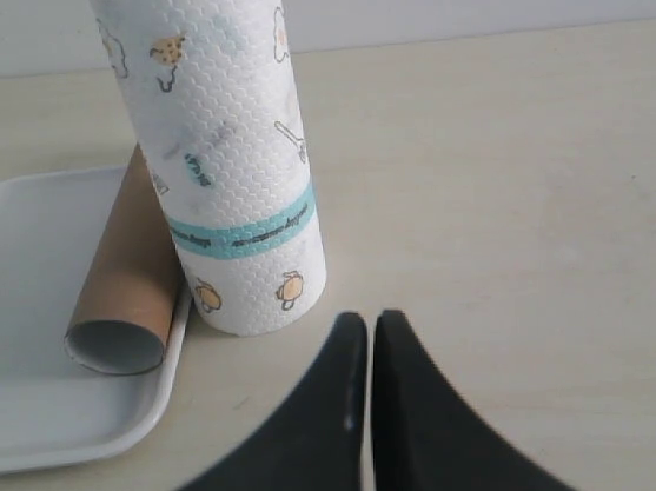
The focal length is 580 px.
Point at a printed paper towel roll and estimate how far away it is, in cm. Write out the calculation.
Position in the image: (213, 130)
Endpoints: (141, 145), (296, 93)
Apparent span = sqrt((296 - 141)^2 + (145 - 93)^2) = 163 px
Physical span ≈ 7.7 cm
Depth = focal length * physical span / apparent span = 580 * 7.7 / 163 = 27.4 cm
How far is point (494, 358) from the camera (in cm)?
31.0
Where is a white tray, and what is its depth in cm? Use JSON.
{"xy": [47, 412], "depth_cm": 31.3}
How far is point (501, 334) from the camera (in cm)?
32.2
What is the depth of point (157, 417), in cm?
29.9
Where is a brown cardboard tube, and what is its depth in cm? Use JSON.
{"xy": [127, 282], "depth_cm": 32.0}
